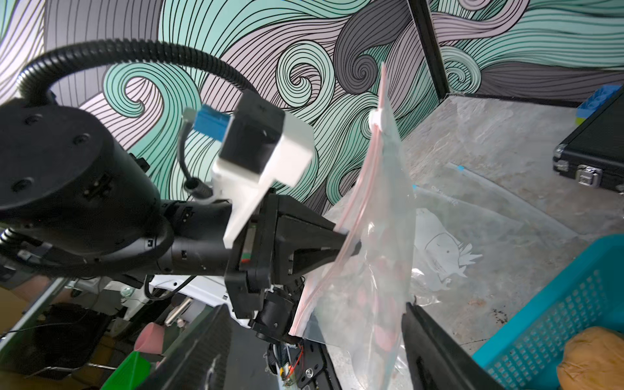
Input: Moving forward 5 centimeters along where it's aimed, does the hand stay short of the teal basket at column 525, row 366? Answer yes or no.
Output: yes
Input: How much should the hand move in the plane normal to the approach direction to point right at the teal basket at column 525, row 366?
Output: It's 25.1 centimeters to the right and 20.8 centimeters down in the gripper's frame.
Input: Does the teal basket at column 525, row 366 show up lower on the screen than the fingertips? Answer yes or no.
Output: Yes.
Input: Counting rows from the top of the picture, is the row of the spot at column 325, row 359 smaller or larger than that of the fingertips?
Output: The row number is larger for the spot at column 325, row 359.
